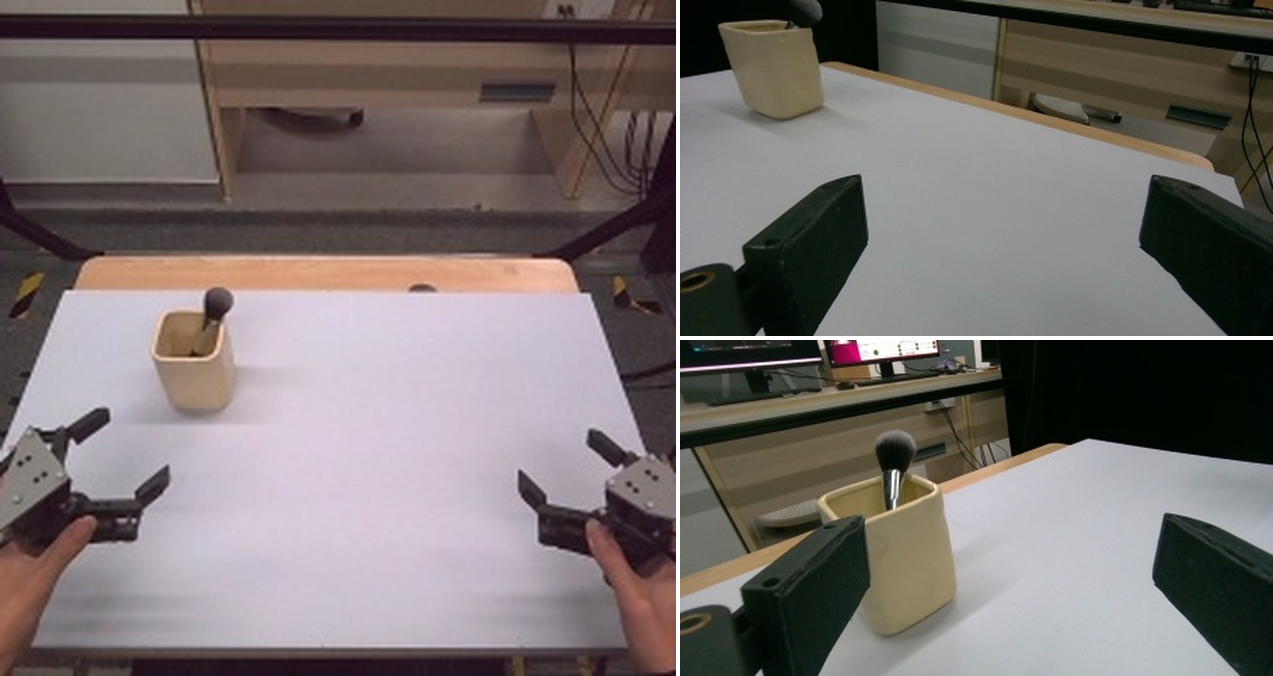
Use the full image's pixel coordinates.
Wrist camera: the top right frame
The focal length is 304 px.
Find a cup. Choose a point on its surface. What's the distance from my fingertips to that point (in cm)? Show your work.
Where the fingertips would meet: at (999, 191), depth ≈ 11.2 cm
Cup: at (774, 66), depth ≈ 36.7 cm
Ahead = object depth − fingertip depth = 36.7 − 11.2 = 25.5 cm
Right of the fingertips ≈ -25.4 cm
Down from the fingertips ≈ -13.3 cm
Straight-line distance = √(ahead² + right² + down²) = √(25.5² + (-25.4)² + (-13.3)²) = 38.4 cm
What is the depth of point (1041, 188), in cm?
32.1
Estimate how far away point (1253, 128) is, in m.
1.194
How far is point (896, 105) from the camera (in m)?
0.483
